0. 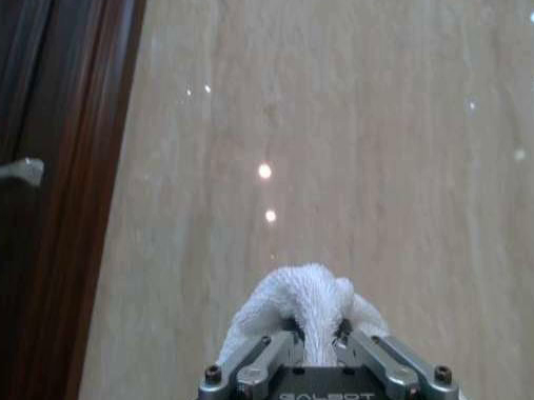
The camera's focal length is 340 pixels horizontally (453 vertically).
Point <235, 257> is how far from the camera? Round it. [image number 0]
29 cm, roughly.
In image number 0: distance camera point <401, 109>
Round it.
I'd say 33 cm.
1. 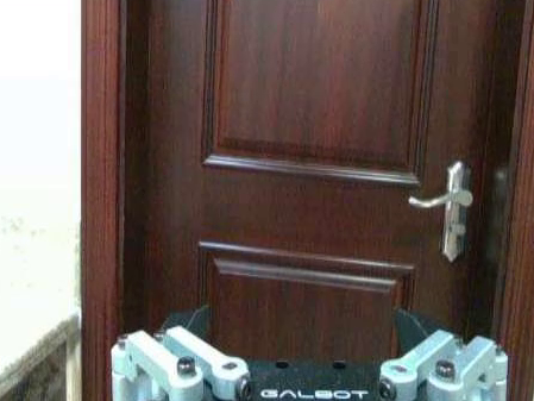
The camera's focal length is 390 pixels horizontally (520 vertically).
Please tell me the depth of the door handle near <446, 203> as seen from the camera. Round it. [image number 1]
Roughly 68 cm from the viewpoint.
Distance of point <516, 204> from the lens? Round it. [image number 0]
Its depth is about 30 cm.
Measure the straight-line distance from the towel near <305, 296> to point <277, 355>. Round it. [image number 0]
It's about 4 cm.
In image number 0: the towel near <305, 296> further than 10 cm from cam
yes
